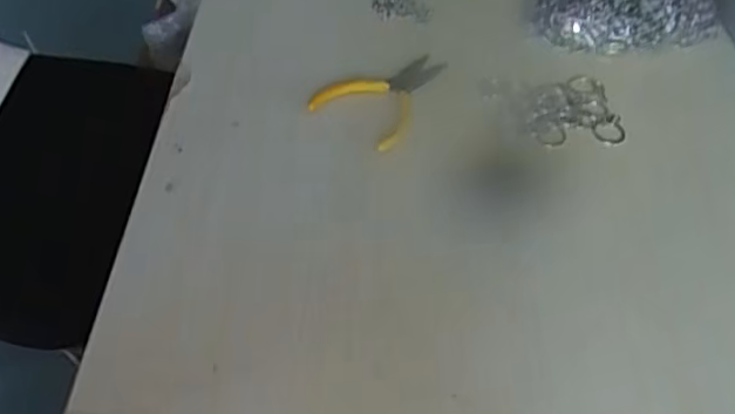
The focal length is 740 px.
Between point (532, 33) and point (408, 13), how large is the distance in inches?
4.26

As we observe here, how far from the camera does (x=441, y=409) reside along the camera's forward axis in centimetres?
39.5

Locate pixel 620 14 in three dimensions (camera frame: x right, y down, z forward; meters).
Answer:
(0.208, -0.158, 0.601)

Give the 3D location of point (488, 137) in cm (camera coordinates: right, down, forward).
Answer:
(8.8, -5.0, 53.4)

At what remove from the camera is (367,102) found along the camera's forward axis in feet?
1.830

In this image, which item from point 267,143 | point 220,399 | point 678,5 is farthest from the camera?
point 678,5

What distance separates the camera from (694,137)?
1.799ft

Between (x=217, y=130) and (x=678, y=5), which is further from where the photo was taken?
(x=678, y=5)

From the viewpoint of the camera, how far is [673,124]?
0.552 meters

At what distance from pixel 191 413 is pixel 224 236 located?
126 mm

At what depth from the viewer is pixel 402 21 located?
636 mm

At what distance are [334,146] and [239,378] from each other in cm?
18.3

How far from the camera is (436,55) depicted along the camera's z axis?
0.601m

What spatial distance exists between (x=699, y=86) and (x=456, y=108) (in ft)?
0.634

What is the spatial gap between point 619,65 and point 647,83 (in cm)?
3.2

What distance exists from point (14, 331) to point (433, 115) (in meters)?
0.494

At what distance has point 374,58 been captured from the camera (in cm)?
66.3

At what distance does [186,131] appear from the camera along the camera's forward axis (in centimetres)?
53.2

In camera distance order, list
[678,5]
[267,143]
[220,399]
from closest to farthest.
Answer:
[220,399], [267,143], [678,5]

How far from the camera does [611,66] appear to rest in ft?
1.970

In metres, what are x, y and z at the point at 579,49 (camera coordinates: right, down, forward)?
(0.177, -0.131, 0.613)

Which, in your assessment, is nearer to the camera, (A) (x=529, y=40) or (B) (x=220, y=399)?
(B) (x=220, y=399)

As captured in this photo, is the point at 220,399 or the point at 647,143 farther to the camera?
the point at 647,143
